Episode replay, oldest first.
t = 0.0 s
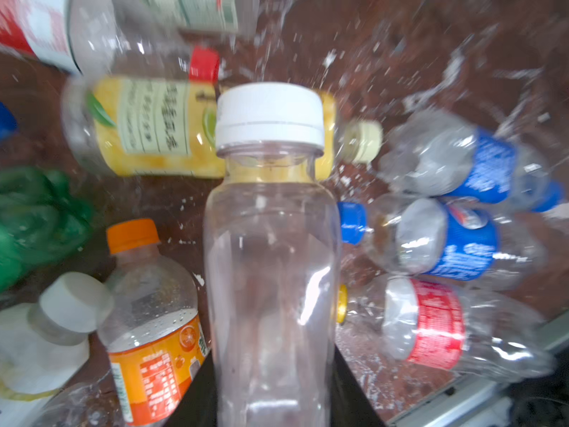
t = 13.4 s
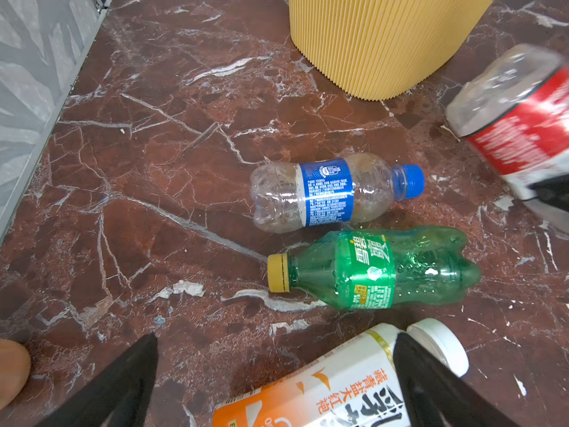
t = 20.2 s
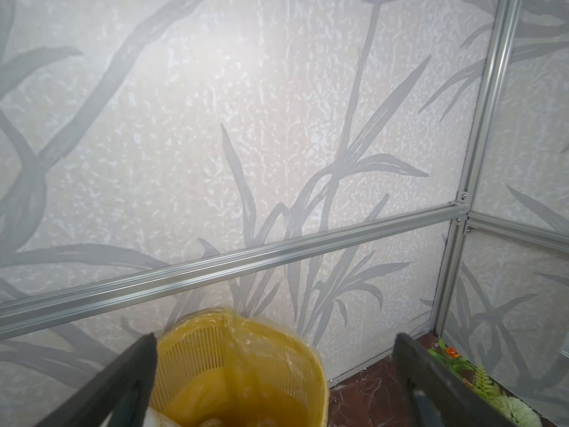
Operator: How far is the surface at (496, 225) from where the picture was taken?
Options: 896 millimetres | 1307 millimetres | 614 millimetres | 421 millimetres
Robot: 614 millimetres
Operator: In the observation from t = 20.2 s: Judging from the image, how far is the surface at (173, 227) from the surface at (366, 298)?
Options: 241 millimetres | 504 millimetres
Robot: 504 millimetres
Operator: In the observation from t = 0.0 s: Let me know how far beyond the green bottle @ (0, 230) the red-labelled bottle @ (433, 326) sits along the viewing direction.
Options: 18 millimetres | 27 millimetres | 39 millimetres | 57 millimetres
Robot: 39 millimetres
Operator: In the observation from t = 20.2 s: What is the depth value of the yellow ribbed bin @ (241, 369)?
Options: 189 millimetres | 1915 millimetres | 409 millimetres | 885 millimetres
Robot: 409 millimetres
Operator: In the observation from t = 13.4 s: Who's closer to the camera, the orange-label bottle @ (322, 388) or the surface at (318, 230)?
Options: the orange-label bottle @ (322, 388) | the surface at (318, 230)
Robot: the orange-label bottle @ (322, 388)
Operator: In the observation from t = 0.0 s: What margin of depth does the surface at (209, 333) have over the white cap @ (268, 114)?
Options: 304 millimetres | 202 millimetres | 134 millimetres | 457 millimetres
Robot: 134 millimetres
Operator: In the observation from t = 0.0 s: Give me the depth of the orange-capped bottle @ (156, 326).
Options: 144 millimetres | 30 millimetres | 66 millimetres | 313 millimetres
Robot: 144 millimetres
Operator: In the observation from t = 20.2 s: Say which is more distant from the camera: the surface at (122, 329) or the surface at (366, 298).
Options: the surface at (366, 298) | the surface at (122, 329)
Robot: the surface at (366, 298)
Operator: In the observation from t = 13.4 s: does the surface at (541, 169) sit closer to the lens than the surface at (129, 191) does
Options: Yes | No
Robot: Yes
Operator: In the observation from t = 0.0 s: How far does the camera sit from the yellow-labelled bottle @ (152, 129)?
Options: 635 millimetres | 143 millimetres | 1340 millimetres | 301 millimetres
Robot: 143 millimetres
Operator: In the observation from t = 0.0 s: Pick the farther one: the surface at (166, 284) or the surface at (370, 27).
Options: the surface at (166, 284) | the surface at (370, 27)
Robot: the surface at (370, 27)
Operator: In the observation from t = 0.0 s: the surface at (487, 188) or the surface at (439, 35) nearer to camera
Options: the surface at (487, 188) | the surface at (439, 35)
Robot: the surface at (487, 188)
